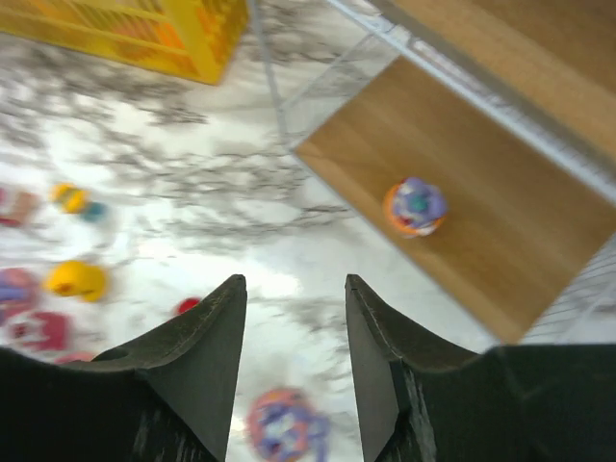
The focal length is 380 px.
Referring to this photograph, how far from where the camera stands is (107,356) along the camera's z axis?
2.87 inches

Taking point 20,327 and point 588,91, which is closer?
point 588,91

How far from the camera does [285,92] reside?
45.1 cm

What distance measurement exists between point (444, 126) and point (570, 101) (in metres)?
0.28

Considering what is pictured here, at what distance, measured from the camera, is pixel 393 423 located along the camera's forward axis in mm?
64

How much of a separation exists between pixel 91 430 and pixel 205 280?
1.161 feet

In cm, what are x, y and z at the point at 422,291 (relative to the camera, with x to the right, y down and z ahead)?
(11.0, 5.7, 37.2)

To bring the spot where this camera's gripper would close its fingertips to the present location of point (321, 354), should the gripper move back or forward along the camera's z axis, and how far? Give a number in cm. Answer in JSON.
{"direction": "forward", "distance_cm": 21.4}

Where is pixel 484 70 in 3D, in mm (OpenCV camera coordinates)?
(69, -64, 148)

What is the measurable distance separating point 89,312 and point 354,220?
297mm

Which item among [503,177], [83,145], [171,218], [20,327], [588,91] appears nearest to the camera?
[588,91]

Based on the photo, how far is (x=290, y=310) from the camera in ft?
1.24

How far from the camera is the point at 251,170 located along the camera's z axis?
42.6cm

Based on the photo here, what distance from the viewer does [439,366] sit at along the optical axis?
0.205ft

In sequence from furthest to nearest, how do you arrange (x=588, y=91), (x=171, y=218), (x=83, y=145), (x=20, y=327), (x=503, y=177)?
(x=83, y=145), (x=171, y=218), (x=503, y=177), (x=20, y=327), (x=588, y=91)

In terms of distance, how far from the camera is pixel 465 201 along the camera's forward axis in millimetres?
379

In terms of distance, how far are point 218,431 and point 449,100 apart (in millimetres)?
411

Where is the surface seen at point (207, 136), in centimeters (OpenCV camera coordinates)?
(-12.1, -11.4, 44.3)

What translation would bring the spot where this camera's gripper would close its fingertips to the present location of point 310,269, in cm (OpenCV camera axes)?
(0.6, 1.7, 23.9)

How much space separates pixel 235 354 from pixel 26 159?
482 millimetres

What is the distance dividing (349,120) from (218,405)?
0.36 metres

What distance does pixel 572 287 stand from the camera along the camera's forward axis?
0.35 meters

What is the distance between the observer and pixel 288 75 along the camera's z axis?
45.8cm

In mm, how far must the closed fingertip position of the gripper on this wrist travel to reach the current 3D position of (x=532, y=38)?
137

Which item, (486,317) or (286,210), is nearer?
(486,317)

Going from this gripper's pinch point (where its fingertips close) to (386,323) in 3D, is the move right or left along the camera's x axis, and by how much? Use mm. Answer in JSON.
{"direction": "right", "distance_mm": 25}

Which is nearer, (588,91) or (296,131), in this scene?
(588,91)
